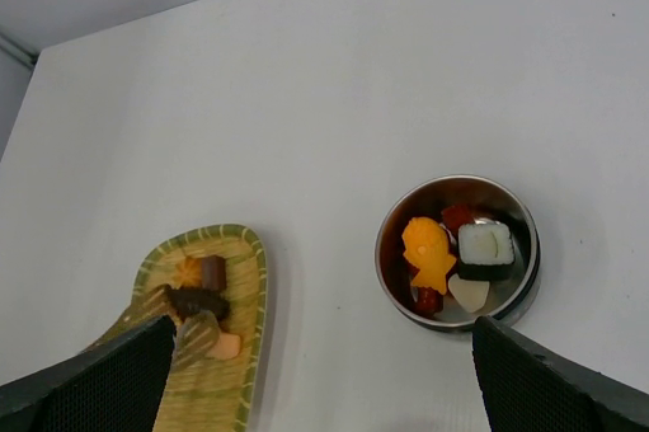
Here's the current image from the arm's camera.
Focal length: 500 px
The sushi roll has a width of 0.041m.
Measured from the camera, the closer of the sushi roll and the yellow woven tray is the sushi roll.
